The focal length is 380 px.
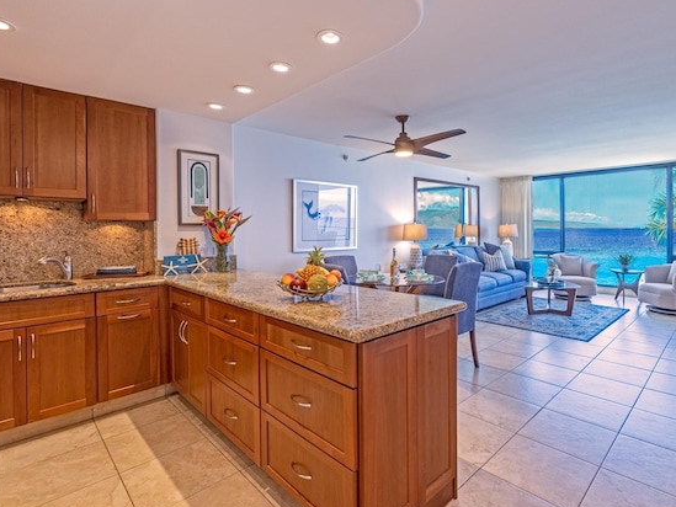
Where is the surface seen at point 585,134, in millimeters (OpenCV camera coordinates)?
(3033, -1456, 4611)

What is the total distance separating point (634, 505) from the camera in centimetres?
175

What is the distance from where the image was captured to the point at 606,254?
25.8ft

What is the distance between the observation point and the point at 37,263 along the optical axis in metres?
2.90

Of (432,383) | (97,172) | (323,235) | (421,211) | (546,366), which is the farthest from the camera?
(421,211)

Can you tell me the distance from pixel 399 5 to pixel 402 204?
4405mm

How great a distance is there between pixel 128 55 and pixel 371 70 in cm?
154

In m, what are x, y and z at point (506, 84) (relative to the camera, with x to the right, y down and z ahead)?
(1.34, -1.34, 2.98)

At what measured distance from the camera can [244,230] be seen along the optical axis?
4.09 meters

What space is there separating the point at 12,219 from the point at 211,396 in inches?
79.1

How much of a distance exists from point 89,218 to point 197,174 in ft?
3.08

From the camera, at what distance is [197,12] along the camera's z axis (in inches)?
69.7

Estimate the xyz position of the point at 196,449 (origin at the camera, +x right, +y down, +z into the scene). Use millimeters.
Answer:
(-848, 1177, 2289)

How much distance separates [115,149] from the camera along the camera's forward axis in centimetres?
301

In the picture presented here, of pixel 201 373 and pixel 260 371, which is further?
pixel 201 373

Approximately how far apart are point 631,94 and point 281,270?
12.3ft

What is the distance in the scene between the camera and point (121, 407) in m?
2.81

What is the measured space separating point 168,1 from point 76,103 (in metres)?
1.63

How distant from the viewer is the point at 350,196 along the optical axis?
5190mm

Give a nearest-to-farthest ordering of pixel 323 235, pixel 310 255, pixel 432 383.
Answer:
pixel 432 383 → pixel 310 255 → pixel 323 235

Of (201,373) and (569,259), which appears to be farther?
(569,259)

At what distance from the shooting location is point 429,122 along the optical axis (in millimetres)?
3989

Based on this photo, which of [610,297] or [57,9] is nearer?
[57,9]
